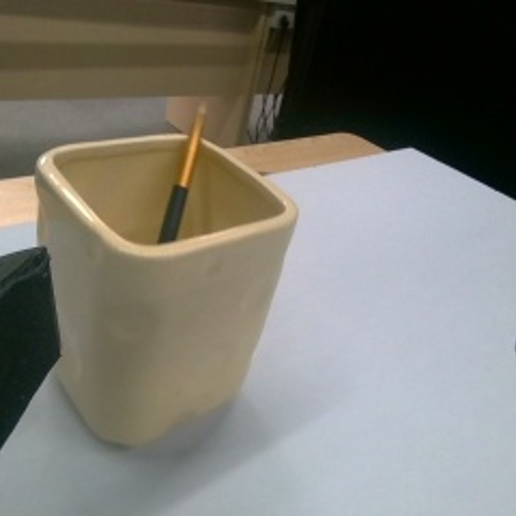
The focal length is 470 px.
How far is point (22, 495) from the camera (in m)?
0.18
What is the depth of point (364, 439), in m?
0.24
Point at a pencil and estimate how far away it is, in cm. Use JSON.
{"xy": [181, 177], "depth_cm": 21.4}
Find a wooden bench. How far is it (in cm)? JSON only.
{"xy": [74, 65], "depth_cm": 148.7}
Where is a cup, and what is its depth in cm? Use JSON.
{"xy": [164, 312], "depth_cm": 15.7}
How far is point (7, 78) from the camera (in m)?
1.38
